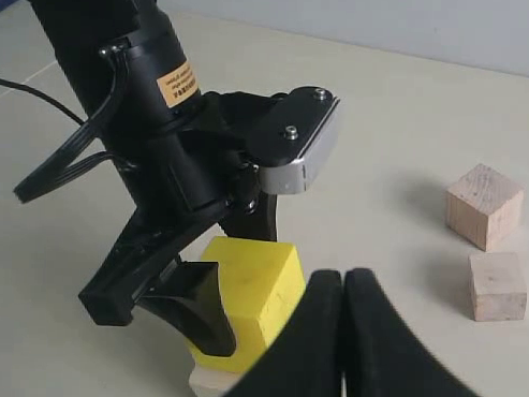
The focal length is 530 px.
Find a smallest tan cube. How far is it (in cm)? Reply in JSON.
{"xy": [499, 287], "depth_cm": 42.3}
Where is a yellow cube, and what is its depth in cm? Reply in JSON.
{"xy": [260, 273], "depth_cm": 35.0}
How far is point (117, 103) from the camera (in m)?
0.282
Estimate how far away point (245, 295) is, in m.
0.338
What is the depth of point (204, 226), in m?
0.319
